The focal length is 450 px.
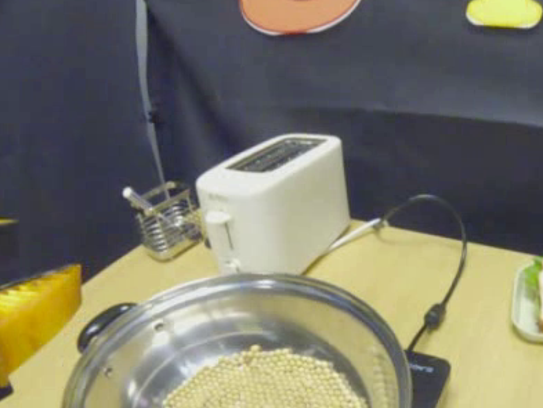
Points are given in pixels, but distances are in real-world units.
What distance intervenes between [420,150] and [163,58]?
632 mm

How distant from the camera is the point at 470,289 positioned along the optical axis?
52.0cm

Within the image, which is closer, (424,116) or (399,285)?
(399,285)

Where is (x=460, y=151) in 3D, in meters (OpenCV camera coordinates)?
(0.304, -0.103, 0.683)

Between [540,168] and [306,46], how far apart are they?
1.582 feet

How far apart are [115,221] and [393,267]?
1.942ft

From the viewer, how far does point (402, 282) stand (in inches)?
22.09

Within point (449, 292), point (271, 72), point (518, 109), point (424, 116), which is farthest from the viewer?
point (271, 72)

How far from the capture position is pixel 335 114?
0.80m

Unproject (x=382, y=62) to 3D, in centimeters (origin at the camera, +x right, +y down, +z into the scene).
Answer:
(16.5, -27.1, 71.2)

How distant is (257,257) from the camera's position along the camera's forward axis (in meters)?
0.56

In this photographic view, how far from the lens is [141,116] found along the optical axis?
0.98 m

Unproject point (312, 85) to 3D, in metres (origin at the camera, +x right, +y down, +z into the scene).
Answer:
(0.060, -0.243, 0.797)

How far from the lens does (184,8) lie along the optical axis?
88.8 cm

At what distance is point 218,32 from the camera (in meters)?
0.86

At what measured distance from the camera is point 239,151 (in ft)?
3.08

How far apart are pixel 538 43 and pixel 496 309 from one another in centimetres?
45.7

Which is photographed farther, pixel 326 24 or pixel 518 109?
pixel 326 24

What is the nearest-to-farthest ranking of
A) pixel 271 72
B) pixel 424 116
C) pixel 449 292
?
pixel 449 292, pixel 424 116, pixel 271 72

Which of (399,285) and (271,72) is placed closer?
(399,285)

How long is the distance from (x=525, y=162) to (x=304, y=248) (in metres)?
0.38

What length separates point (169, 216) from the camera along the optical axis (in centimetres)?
68.7

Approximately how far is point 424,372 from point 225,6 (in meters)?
0.82
